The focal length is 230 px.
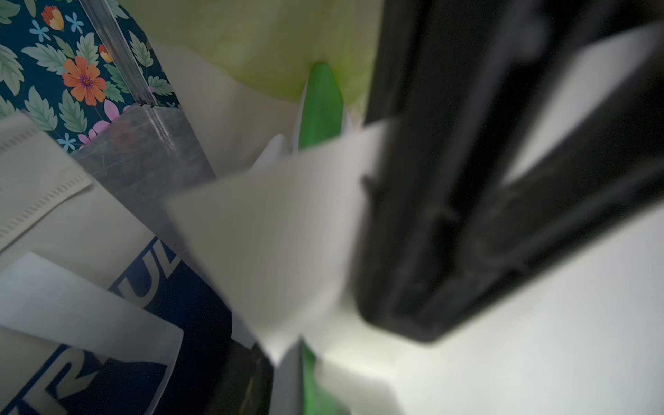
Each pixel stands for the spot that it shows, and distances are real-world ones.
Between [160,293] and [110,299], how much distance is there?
40 millimetres

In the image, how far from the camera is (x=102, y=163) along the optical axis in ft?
1.532

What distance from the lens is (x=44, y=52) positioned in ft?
1.396

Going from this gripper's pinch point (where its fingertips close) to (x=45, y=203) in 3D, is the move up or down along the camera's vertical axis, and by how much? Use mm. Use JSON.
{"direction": "up", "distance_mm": 53}

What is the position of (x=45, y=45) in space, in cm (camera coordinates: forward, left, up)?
(42.5, 50.4, 28.4)

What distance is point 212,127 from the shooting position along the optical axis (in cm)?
22.2

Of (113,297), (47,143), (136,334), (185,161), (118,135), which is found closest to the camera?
(47,143)

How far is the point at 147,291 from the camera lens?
0.155 meters

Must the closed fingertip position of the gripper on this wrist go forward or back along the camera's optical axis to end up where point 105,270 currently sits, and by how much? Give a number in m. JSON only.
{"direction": "forward", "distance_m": 0.036}

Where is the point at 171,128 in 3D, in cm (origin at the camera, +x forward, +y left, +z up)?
(54.5, 35.0, 17.7)

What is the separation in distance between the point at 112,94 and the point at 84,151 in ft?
0.508

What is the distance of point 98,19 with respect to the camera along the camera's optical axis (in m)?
0.493

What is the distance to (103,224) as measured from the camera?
0.423 ft

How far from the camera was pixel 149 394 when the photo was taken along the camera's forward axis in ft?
0.538

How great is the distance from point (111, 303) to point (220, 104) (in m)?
0.150

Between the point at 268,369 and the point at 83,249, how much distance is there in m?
0.122

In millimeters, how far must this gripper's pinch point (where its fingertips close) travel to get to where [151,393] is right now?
157

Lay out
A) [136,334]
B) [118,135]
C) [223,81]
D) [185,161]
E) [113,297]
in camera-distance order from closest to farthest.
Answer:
[113,297], [136,334], [223,81], [185,161], [118,135]

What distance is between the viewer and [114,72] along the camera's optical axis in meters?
0.552

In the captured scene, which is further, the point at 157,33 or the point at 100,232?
the point at 157,33

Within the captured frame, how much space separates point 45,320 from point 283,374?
12.7 cm

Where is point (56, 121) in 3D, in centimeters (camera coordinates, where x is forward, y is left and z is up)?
(45.4, 51.8, 16.1)

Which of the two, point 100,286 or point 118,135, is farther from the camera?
point 118,135

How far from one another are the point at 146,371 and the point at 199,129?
7.74 inches

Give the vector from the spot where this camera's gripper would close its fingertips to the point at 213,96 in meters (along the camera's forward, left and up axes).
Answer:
(0.095, 0.088, 0.137)

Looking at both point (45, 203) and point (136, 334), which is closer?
point (45, 203)

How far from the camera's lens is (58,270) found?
10.6 centimetres
